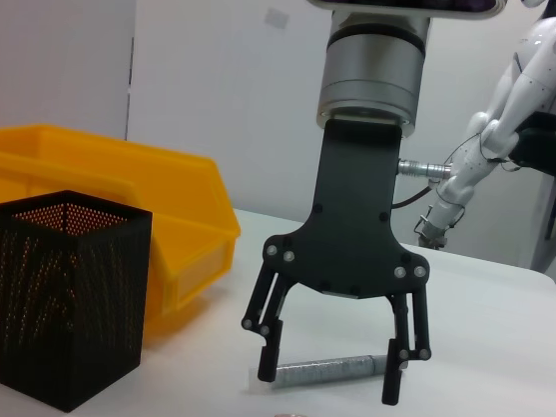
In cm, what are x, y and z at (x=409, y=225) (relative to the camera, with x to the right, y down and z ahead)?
(48.7, 6.3, 226.0)

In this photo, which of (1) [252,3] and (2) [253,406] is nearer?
(2) [253,406]

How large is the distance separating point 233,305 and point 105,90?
1.319 ft

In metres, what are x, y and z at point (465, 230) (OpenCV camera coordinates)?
(0.727, 0.086, 2.378)

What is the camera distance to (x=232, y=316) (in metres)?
0.512

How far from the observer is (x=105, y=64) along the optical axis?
2.576ft

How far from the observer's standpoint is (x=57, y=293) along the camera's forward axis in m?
0.339

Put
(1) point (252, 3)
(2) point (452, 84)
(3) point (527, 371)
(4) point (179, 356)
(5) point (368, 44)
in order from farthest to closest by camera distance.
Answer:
(2) point (452, 84), (1) point (252, 3), (3) point (527, 371), (4) point (179, 356), (5) point (368, 44)

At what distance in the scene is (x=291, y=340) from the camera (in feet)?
1.591

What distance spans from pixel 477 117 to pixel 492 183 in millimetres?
461

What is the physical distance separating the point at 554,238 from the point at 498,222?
17.15 inches

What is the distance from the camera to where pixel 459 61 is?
222.6 cm

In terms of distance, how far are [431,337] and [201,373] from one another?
0.218m

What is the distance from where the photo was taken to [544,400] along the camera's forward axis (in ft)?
1.489

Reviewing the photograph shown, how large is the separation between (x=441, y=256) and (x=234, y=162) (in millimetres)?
309

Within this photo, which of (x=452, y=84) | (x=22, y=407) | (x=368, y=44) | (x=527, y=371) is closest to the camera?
(x=368, y=44)

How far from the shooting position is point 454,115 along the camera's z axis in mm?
2263

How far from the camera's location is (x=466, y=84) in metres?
2.237

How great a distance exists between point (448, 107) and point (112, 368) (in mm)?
2068

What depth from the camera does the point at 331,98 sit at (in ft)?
1.009

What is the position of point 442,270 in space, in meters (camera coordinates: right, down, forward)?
(0.193, 0.073, 0.716)

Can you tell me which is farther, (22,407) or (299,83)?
(299,83)

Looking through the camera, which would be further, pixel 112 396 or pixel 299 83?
pixel 299 83
